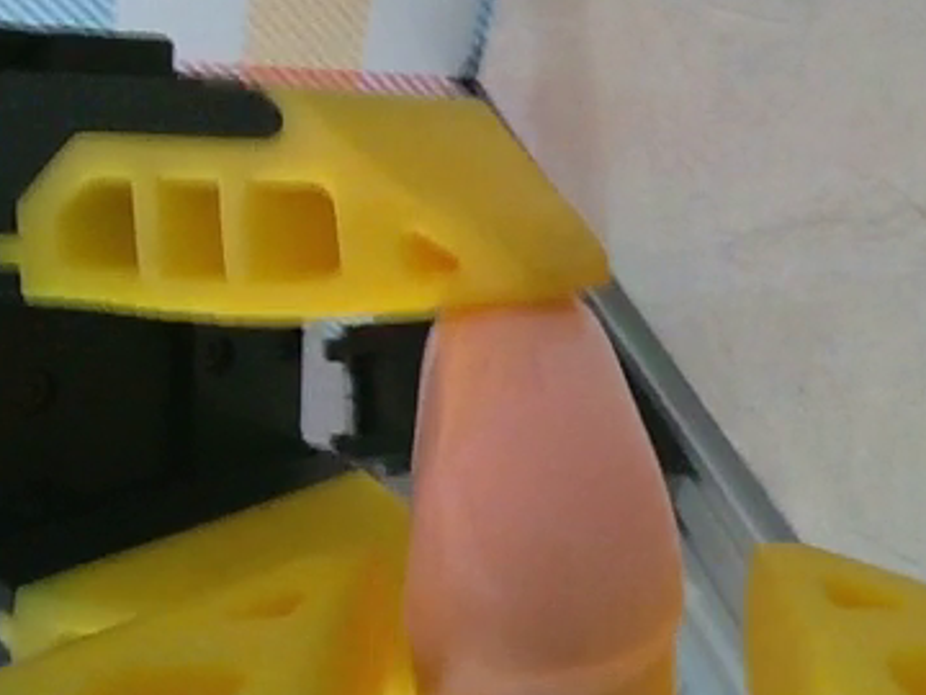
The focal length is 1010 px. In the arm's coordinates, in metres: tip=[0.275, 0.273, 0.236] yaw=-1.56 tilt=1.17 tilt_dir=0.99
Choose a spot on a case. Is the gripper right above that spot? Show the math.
Case: pixel (538, 549)
Where the gripper would land: right of the picture
Gap right in the picture ≈ 0.013 m (as if seen from straight overhead; perspective puts the point's pixel left of the landing spot)
Gap up in the picture ≈ 0.008 m
Picture right, in the arm's axes = (cos(yaw), sin(yaw)) = (cos(-1.56), sin(-1.56)) = (0.011, -1.000)
Picture up, in the arm's axes = (-sin(yaw), cos(yaw)) = (1.000, 0.011)
Move = gap right × picture right + gap up × picture up = 0.013 × (0.011, -1.000) + 0.008 × (1.000, 0.011) = (0.008, -0.013) m
Goal = tip + move = (0.275, 0.273) + (0.008, -0.013) = (0.283, 0.260) m
Distance to move = √(0.008² + (-0.013)²) = 0.015 m
Lined up (within 0.02 m)? 0.015 < 0.02, so yes
